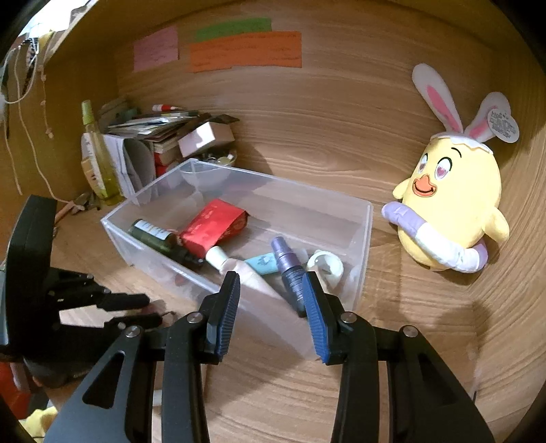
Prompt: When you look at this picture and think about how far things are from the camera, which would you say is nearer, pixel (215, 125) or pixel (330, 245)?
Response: pixel (330, 245)

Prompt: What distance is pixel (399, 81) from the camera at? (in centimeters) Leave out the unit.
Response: 20.7

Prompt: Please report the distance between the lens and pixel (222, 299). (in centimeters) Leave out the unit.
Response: 8.9

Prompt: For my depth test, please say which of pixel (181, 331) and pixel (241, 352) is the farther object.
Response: pixel (241, 352)

